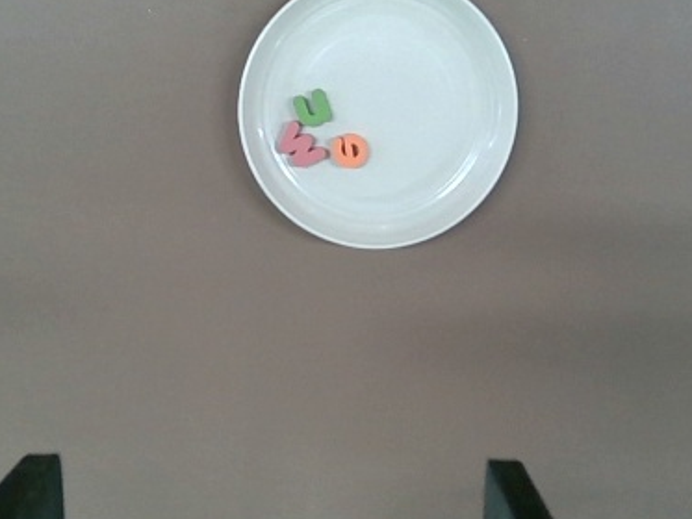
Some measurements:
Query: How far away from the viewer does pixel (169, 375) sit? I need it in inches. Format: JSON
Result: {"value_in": 23}
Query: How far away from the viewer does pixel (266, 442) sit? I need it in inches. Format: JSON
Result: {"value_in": 24}
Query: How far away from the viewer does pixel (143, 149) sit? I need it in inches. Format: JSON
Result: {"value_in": 21}
